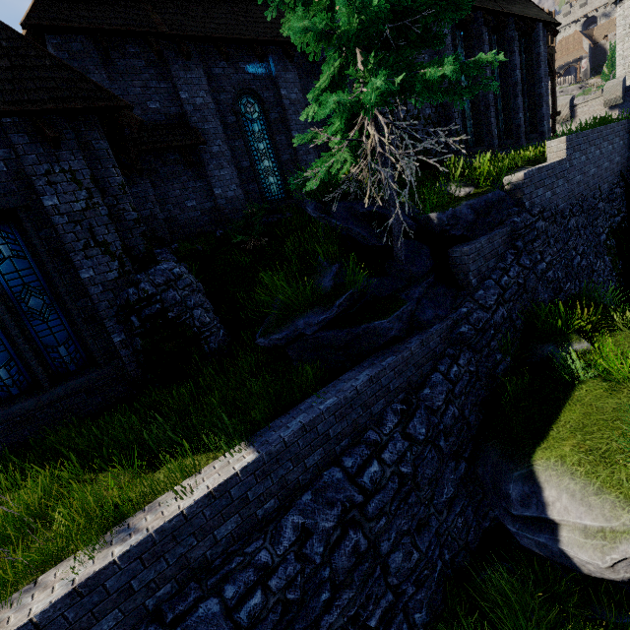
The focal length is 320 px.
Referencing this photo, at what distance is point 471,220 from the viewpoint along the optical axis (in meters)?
7.54

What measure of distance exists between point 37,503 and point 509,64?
23089 mm

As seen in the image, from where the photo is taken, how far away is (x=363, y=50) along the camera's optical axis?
6094mm

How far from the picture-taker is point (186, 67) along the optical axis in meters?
10.0

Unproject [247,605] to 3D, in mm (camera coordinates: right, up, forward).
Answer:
(-820, -3539, 3832)

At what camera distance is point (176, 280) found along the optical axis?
7457 millimetres

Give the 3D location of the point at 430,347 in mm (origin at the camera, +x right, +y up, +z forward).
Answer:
(2378, -678, 6477)

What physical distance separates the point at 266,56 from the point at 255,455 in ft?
45.1

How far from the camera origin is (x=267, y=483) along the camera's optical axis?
177 inches

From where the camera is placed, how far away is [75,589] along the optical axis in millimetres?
3266

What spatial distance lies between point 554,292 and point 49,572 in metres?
11.6

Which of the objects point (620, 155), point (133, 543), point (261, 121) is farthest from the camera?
point (620, 155)

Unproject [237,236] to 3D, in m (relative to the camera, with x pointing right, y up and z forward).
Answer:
(-2.40, 2.43, 9.77)

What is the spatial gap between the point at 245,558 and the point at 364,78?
8121mm

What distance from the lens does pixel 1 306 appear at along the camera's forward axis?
5.98m

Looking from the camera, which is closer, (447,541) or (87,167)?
(447,541)

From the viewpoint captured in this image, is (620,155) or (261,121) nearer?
(261,121)

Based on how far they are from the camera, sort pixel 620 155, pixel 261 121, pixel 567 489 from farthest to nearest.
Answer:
pixel 620 155 → pixel 261 121 → pixel 567 489

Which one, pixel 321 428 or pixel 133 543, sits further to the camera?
pixel 321 428

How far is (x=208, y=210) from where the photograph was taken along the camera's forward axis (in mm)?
11008

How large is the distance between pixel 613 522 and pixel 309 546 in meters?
4.07

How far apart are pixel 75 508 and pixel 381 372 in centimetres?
485

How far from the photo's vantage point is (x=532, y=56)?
16688mm
